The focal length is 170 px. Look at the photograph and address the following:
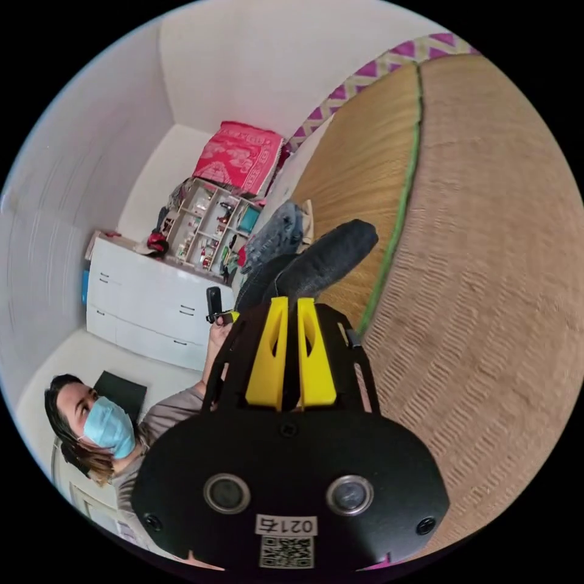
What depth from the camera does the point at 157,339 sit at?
184.9 cm

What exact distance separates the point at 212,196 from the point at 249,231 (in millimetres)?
788

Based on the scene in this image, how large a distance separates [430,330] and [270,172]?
238.1 cm

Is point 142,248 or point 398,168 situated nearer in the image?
point 398,168

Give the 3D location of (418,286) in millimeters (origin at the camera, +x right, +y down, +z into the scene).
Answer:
(205, -20, 243)

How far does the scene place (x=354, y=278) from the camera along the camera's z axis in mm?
379

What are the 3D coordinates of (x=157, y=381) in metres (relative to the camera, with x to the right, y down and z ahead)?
(-1.847, 1.113, 1.726)

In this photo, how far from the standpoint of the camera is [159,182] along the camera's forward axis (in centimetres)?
179.9

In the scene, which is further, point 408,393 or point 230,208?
point 230,208

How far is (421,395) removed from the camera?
0.604 feet

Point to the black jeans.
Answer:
(322, 255)

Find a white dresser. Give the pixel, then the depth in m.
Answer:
(140, 304), 1.641 m

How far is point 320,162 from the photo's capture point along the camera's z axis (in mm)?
843

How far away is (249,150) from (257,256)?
200.2 cm

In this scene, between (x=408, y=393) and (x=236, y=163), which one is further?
(x=236, y=163)

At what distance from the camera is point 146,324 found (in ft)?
5.69

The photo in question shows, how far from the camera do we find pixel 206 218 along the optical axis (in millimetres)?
2175

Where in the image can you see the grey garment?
(277, 234)

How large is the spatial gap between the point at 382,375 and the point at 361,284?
0.19 meters

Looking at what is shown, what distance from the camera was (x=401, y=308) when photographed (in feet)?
0.86

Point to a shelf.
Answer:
(213, 231)
